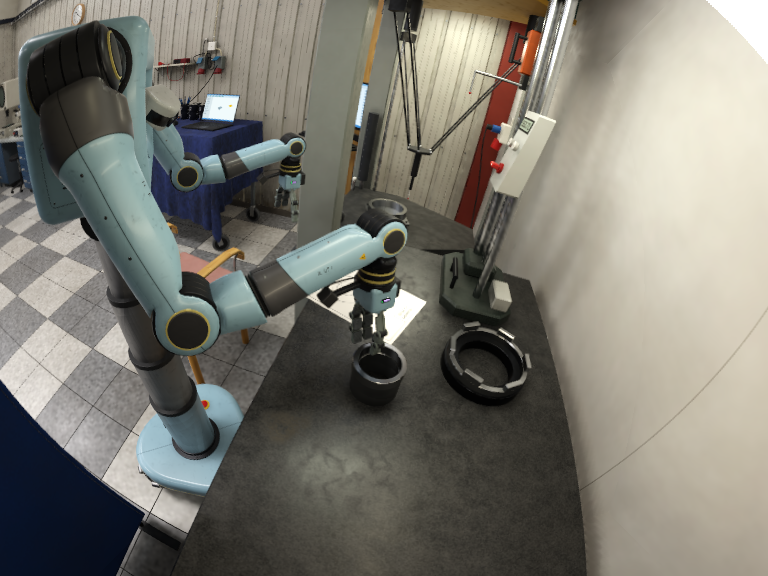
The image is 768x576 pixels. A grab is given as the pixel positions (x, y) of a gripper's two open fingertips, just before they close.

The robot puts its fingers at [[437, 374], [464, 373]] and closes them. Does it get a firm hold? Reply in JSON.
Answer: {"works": true}

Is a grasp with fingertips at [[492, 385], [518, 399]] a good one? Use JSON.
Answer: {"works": true}

